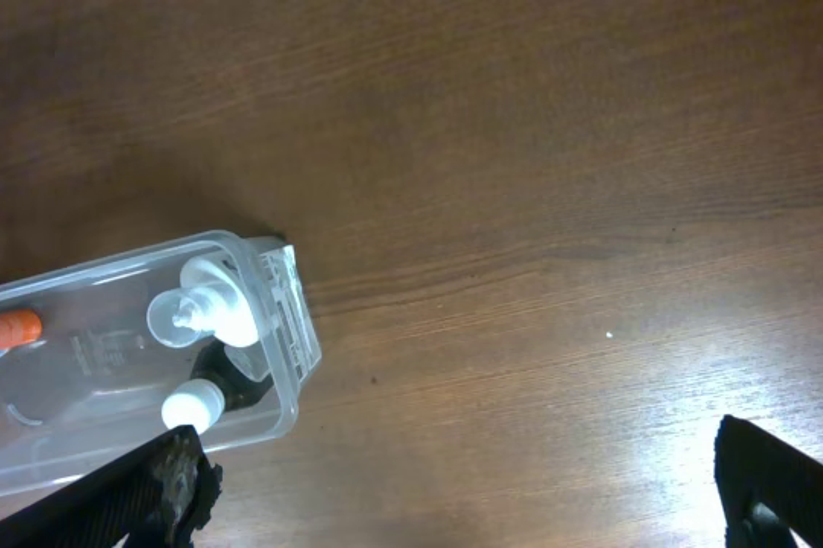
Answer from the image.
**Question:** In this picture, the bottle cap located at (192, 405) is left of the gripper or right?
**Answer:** left

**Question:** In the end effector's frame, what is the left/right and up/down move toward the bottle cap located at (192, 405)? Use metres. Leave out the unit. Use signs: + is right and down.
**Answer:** [-0.146, 0.119]

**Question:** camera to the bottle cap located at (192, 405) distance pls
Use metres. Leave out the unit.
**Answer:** 0.288

